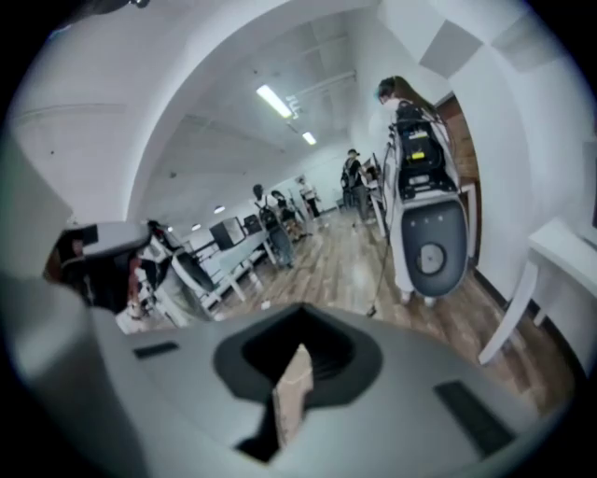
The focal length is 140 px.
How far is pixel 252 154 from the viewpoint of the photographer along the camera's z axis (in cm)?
478.3

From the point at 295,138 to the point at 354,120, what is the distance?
8.378 ft

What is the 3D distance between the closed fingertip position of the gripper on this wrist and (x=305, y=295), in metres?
1.662

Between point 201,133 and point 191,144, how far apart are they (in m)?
0.397

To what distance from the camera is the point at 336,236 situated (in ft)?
9.930

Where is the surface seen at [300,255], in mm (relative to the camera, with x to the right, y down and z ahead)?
(5, 430, 2866)

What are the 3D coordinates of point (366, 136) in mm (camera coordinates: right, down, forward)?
(1666, -2489, 2955)

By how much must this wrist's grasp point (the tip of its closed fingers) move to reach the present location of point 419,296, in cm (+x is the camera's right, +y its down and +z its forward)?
(99.2, 46.1, 79.6)

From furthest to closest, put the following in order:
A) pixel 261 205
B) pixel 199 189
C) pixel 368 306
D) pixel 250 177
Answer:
1. pixel 250 177
2. pixel 199 189
3. pixel 261 205
4. pixel 368 306

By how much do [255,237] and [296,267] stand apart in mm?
963

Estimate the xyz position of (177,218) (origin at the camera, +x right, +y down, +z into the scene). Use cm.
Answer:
(-544.8, -69.2, 502.9)

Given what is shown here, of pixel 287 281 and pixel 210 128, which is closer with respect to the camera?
pixel 287 281

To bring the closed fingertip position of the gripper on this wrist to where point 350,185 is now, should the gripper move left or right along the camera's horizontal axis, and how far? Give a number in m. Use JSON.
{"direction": "right", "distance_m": 1.026}

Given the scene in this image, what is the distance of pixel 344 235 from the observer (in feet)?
9.360

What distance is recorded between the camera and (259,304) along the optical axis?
5.853ft

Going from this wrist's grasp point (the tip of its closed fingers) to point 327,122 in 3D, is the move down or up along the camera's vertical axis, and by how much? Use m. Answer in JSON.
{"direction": "up", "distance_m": 3.849}

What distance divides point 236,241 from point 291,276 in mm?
1153

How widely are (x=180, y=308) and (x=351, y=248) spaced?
7.620 feet

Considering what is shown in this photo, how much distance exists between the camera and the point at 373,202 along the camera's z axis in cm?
198.5

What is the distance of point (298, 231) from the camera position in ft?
13.531

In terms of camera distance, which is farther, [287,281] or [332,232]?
[332,232]

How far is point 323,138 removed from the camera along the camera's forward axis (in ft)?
16.156

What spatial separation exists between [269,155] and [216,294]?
5.399 meters

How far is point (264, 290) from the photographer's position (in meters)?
2.096

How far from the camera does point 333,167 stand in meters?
5.202

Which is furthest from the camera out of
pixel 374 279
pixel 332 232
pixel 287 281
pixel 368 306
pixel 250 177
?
pixel 250 177
